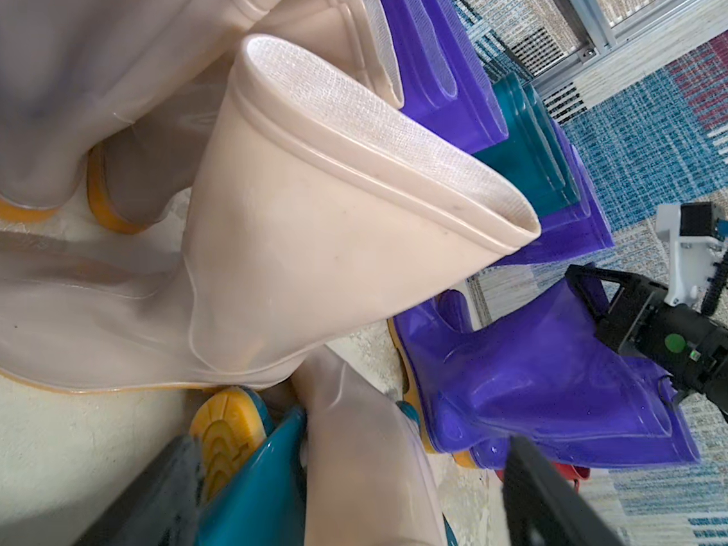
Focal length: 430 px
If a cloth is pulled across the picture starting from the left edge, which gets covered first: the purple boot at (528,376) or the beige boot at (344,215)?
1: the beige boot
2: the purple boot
1: the beige boot
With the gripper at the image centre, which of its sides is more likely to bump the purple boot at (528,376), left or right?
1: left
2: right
2: right
